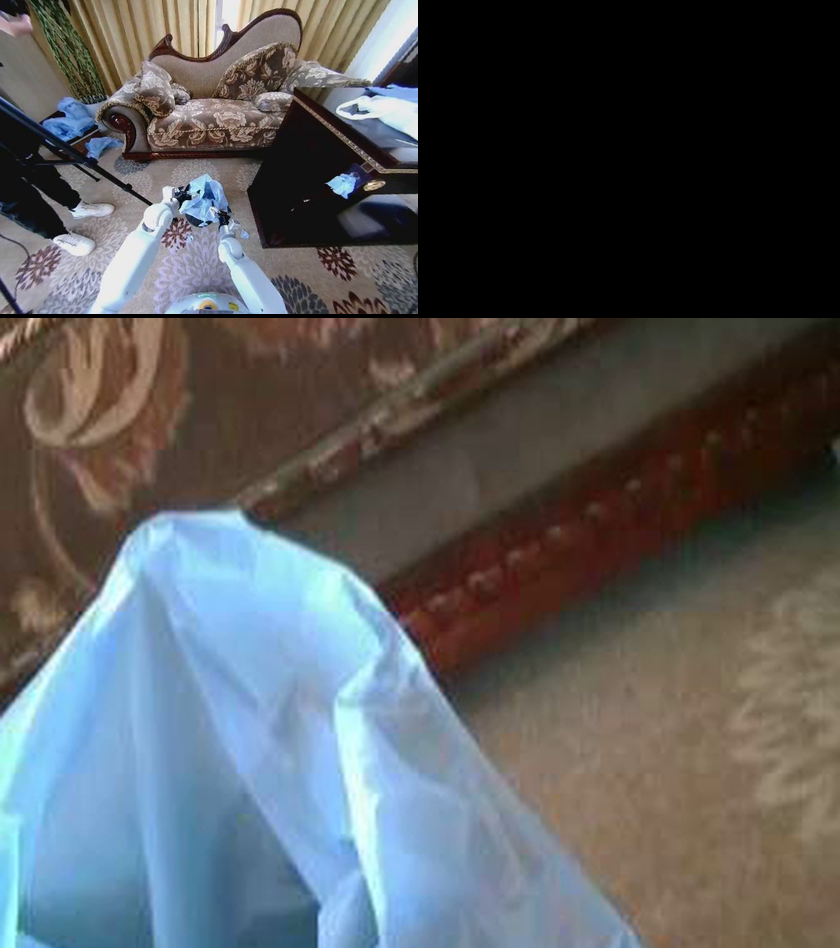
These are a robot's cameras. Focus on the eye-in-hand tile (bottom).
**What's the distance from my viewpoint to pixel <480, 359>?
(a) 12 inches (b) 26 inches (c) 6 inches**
(b)

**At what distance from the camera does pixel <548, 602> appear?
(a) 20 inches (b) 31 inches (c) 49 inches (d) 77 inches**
(b)

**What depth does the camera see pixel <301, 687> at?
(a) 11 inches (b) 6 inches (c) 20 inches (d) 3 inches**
(a)

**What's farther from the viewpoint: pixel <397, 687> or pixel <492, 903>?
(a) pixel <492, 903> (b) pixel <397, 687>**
(b)

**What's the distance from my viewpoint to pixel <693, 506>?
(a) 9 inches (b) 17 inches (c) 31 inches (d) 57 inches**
(c)

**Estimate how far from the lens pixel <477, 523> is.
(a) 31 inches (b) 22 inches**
(a)

